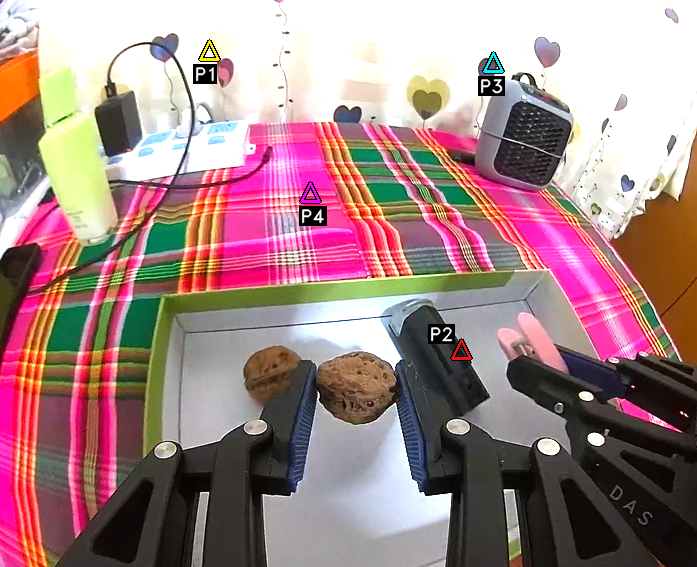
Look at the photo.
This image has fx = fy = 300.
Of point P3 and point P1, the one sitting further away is point P3.
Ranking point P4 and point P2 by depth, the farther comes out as point P4.
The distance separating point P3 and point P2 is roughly 46.7 centimetres.
